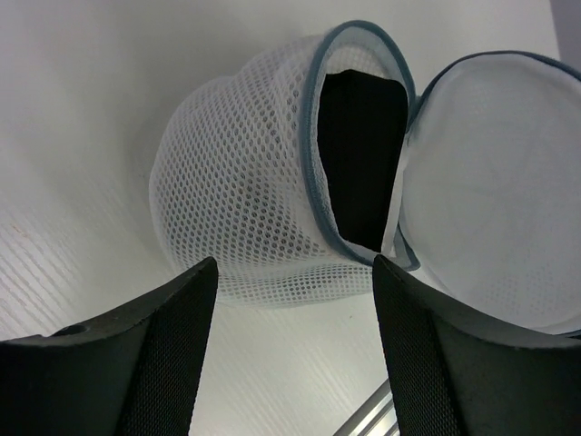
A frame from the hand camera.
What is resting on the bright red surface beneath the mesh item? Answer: The surface beneath the mesh item is not bright red; it is a pale, whitish colour.
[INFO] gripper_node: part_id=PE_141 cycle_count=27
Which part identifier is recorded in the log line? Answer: The recorded part identifier is PE_141.
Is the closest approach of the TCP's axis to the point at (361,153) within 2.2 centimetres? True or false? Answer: False
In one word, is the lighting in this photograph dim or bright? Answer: Dim
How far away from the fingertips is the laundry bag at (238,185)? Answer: 4.1 centimetres
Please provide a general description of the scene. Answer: A white mesh container with blue-grey trim lies open on a pale surface, with a black area visible through its opening and a white flap to the right. Two dark gripper fingers extend into view from the lower part of the image.
